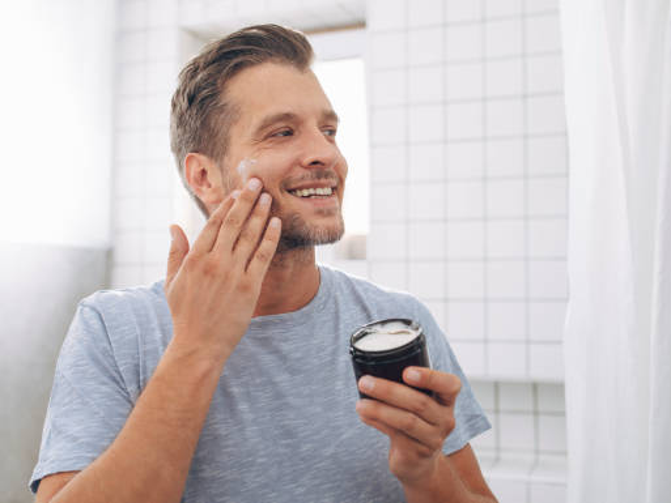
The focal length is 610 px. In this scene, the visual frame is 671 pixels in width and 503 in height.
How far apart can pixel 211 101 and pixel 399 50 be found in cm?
139

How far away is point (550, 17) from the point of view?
2.10 meters

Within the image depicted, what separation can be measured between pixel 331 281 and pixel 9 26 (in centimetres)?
175

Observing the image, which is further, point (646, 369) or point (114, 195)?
point (114, 195)

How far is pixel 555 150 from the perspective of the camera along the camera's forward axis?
82.3 inches

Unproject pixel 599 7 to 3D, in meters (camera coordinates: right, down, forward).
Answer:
(0.50, -0.46, 1.15)

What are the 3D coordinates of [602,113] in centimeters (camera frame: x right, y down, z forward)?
(50, -26, 115)

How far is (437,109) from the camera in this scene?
2.23 meters

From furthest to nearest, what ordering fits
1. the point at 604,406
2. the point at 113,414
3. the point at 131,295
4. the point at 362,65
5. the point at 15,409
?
the point at 362,65 > the point at 15,409 > the point at 604,406 > the point at 131,295 > the point at 113,414

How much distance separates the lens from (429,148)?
2230mm

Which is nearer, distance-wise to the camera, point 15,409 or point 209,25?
point 15,409

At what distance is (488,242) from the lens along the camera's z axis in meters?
2.15

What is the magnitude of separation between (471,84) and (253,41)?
4.29 feet

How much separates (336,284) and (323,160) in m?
0.23

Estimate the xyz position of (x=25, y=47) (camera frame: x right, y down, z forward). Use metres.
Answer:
(-1.10, -0.72, 2.19)

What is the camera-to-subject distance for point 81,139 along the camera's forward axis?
8.07 feet

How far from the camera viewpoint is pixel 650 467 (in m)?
0.89

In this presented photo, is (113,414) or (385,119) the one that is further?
(385,119)

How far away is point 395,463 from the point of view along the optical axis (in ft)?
2.48

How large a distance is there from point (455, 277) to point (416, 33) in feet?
3.00

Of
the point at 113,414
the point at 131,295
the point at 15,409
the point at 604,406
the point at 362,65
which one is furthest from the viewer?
the point at 362,65

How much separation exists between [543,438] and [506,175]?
931mm

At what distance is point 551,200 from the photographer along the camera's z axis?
2085 mm
